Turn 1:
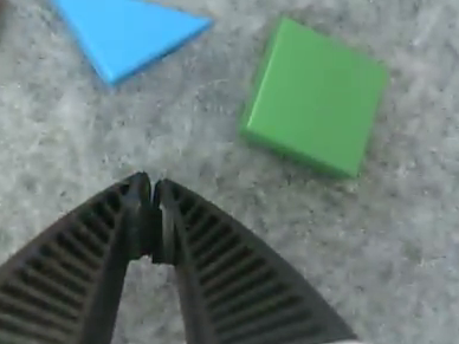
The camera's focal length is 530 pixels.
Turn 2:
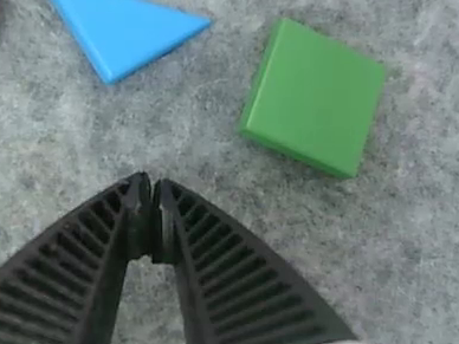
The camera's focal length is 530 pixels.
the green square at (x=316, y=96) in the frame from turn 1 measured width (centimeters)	4
